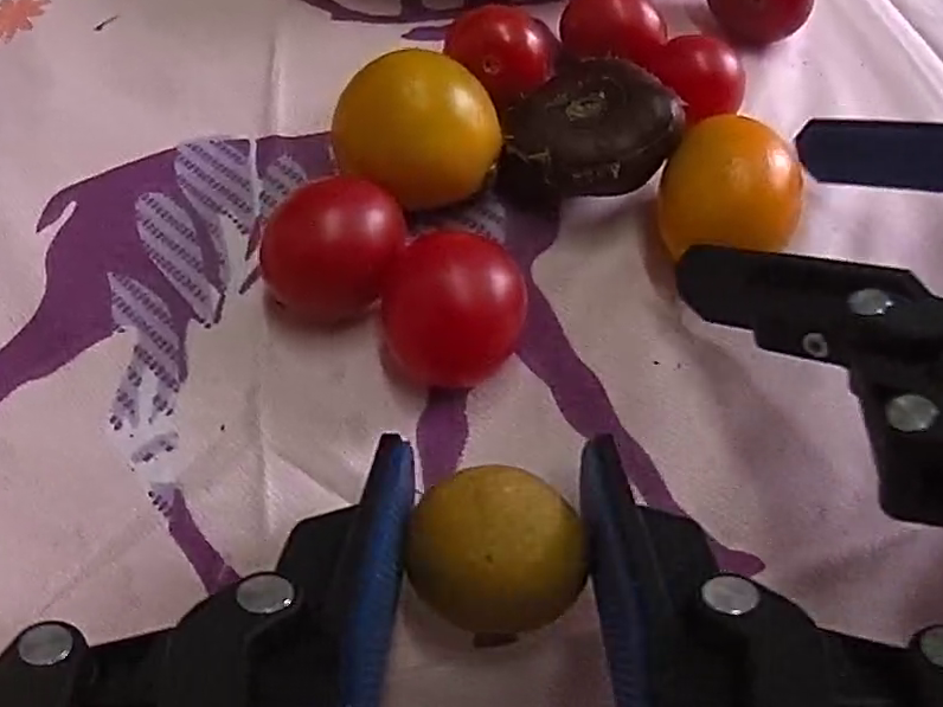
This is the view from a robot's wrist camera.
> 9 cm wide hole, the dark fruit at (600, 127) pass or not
yes
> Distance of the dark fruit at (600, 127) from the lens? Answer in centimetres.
approx. 16.3 cm
